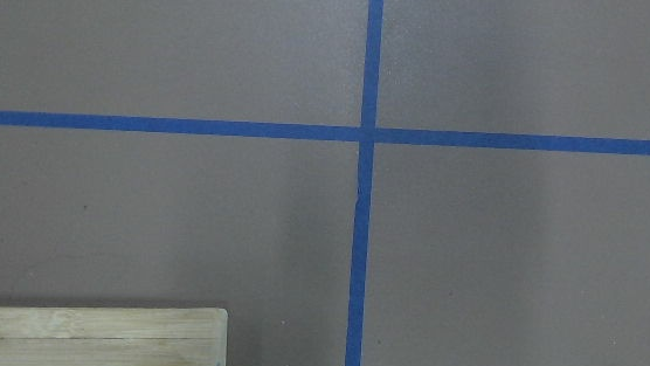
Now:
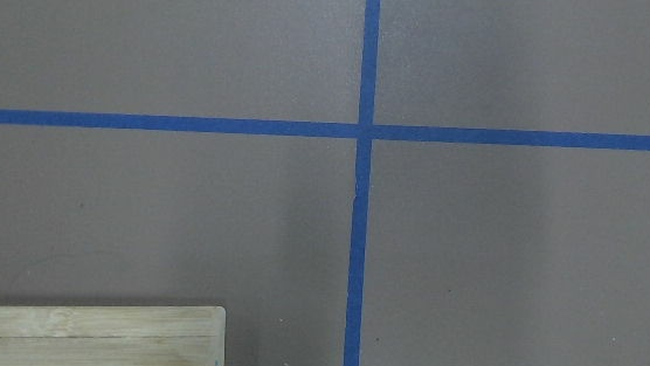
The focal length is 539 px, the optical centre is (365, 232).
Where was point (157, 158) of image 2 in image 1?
[160, 160]
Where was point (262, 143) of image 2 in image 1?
[264, 145]
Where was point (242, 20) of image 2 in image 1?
[245, 23]
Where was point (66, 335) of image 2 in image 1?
[68, 336]
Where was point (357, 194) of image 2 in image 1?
[359, 197]
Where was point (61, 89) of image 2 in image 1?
[64, 91]
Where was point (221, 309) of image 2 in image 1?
[223, 311]
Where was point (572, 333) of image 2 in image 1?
[572, 337]
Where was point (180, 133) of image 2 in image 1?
[183, 136]
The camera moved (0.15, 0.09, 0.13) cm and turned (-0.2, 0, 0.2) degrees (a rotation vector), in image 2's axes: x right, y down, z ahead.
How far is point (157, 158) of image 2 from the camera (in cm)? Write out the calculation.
Match in image 1: (160, 160)
Lens distortion: small
With the camera's turn undone = (160, 160) rotated by (0.2, 0, -0.2) degrees = (160, 159)
Disparity in x = 160 - 157 = 3 px, too small to triangulate
Estimated depth ≈ 36.8 cm
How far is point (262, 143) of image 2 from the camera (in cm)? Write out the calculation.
Match in image 1: (264, 145)
Lens distortion: small
With the camera's turn undone = (264, 145) rotated by (0.2, 0, -0.2) degrees = (264, 143)
Disparity in x = 264 - 262 = 2 px, too small to triangulate
Estimated depth ≈ 36.8 cm
